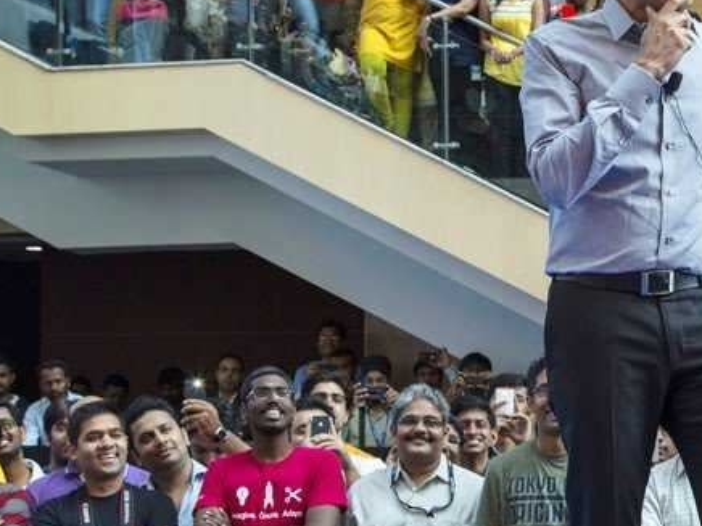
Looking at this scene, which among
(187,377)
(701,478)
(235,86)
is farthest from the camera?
(187,377)

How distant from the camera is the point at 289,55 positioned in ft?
37.5

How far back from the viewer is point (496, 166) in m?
11.1

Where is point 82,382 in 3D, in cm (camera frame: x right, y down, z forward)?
(-178, 79, 1354)

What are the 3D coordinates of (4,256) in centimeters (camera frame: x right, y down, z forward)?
(-291, -5, 1713)

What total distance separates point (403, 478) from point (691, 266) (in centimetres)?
341

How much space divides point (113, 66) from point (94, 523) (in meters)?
5.64

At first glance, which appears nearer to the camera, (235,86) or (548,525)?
(548,525)

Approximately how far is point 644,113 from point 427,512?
11.3 ft

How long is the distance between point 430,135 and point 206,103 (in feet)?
4.48

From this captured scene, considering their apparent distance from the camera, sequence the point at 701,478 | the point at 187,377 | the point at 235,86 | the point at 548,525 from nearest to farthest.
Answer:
the point at 701,478 < the point at 548,525 < the point at 235,86 < the point at 187,377

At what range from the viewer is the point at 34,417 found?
11.4 meters

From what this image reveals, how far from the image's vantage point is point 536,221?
37.0 feet

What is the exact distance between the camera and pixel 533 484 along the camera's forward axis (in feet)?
21.0

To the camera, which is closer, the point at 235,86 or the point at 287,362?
the point at 235,86

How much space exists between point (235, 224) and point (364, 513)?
631cm

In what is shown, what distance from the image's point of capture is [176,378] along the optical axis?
1339 cm

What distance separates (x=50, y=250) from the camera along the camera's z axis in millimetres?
16663

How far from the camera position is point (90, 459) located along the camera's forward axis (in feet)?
21.3

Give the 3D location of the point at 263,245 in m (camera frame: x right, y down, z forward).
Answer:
(-0.54, -0.11, 12.61)

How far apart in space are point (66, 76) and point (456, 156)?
238cm

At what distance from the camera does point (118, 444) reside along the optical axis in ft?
21.4
